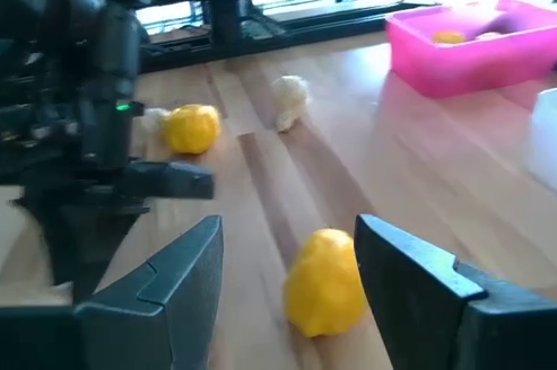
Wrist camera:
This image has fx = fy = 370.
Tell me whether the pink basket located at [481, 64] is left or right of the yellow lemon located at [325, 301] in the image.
Right
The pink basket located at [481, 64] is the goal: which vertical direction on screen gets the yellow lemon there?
Up
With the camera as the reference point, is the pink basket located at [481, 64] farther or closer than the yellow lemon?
Farther
